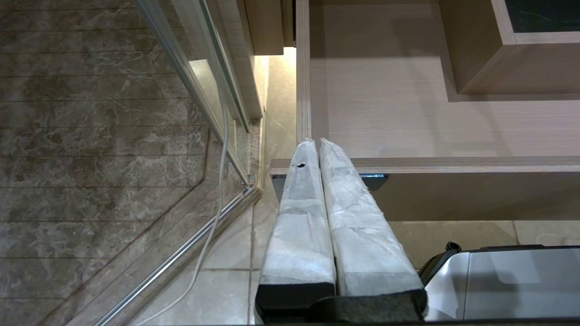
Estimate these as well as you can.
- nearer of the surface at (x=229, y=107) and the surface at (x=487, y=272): surface at (x=487, y=272)
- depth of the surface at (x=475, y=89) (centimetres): 48
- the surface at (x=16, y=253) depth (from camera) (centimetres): 62
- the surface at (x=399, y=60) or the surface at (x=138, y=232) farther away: surface at (x=138, y=232)
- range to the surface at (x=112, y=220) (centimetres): 63
